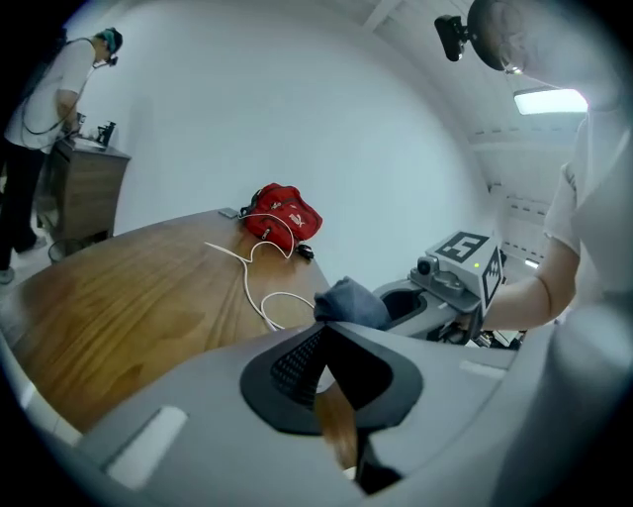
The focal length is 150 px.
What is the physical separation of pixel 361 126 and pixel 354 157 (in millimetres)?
248

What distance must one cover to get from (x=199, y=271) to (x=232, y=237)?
0.914ft

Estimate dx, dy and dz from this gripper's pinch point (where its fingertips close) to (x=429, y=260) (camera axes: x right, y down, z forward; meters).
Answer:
(0.124, -0.042, 0.047)

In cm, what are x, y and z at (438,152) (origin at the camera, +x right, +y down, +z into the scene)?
(112.6, -95.1, 104.1)

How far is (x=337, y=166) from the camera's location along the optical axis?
0.905 metres

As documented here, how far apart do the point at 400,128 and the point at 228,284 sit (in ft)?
4.798

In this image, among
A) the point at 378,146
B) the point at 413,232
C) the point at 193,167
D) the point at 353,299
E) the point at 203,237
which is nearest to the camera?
the point at 353,299

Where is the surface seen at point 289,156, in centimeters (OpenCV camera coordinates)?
(-18.9, -58.1, 81.7)

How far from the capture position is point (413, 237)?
126.3 centimetres

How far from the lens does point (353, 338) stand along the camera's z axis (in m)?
0.081

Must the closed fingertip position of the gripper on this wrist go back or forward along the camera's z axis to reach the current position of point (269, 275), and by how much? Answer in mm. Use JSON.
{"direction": "forward", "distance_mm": 301}

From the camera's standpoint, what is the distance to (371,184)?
100.1cm

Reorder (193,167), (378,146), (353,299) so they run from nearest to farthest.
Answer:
(353,299) < (193,167) < (378,146)

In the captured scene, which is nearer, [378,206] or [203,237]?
[203,237]

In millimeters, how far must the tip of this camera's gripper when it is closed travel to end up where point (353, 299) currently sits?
25

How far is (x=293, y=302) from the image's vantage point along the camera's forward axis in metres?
0.359

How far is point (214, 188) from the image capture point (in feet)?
2.510

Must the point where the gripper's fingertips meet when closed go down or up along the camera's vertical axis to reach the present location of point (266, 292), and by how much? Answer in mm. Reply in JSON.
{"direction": "down", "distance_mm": 43}

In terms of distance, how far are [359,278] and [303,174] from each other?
925 mm

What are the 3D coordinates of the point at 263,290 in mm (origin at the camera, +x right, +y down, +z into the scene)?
(-134, 92, 334)

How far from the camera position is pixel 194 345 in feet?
0.453

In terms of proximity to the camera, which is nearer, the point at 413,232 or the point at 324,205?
the point at 324,205

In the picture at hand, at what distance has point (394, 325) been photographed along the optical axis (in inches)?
4.88

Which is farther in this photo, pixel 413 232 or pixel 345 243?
pixel 413 232

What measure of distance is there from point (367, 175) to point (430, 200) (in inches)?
29.01

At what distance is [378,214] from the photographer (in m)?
1.093

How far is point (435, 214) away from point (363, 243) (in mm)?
871
